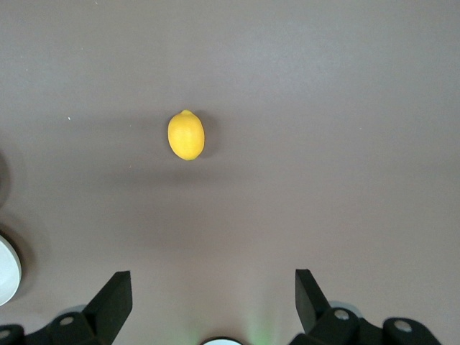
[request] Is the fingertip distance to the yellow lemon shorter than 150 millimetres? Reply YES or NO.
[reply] NO
